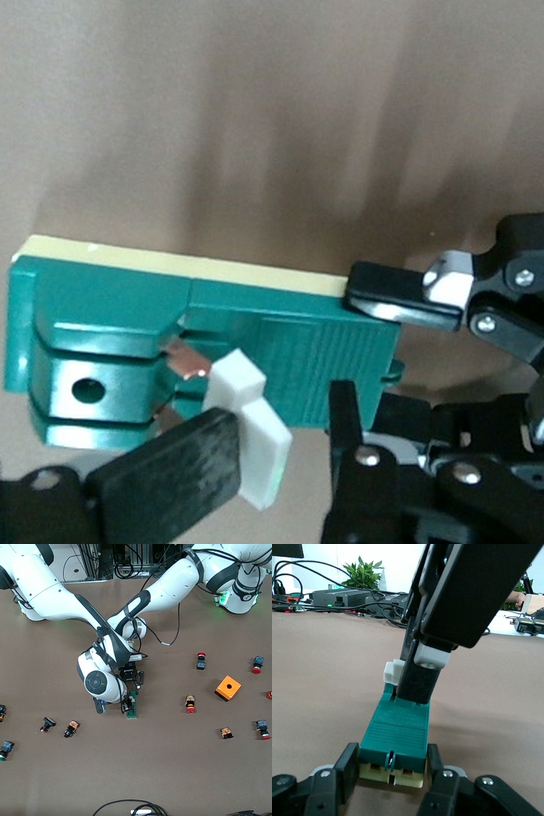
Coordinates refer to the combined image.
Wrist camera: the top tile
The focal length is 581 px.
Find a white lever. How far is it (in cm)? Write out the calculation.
Pixel: (250, 425)
Edge pixels: (221, 359), (276, 493)
Span in the image = sqrt((276 - 221)^2 + (493 - 359)^2) = 145 px
Physical span ≈ 3.6 cm
Depth = focal length * physical span / span in the image = 581 * 3.6 / 145 = 14.4 cm
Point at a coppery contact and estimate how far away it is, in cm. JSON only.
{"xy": [192, 363], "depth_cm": 16.4}
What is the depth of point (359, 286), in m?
0.18
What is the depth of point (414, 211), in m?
0.20
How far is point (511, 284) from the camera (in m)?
0.16
